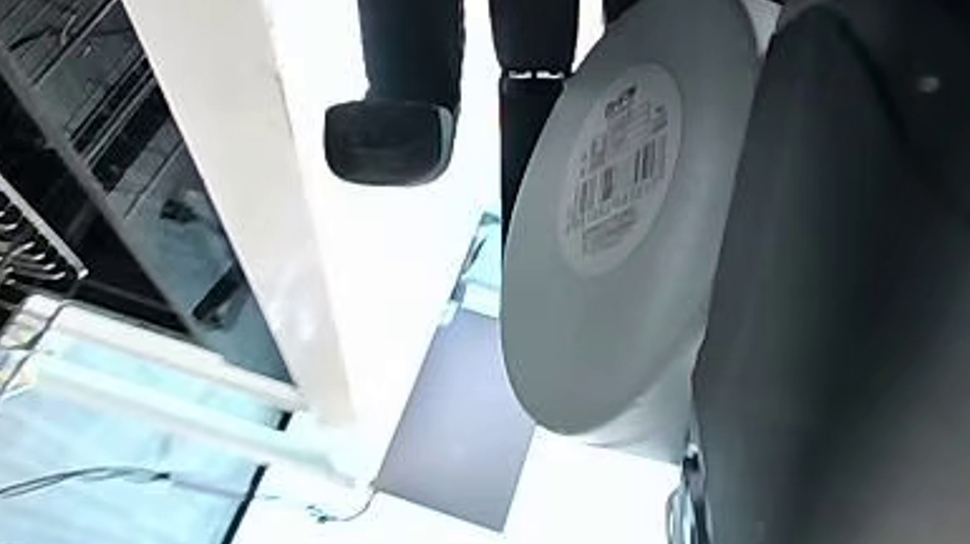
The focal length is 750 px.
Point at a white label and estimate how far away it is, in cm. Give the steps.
Pixel: (623, 162)
Edges: (590, 272), (650, 67)
Span in the image = sqrt((650 - 590)**2 + (272 - 67)**2) = 214 px
Physical span ~ 2.8 cm
Depth = focal length * physical span / span in the image = 750 * 2.8 / 214 = 9.8 cm
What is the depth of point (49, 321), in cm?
63.8
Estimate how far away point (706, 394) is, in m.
0.075
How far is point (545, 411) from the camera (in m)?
0.099
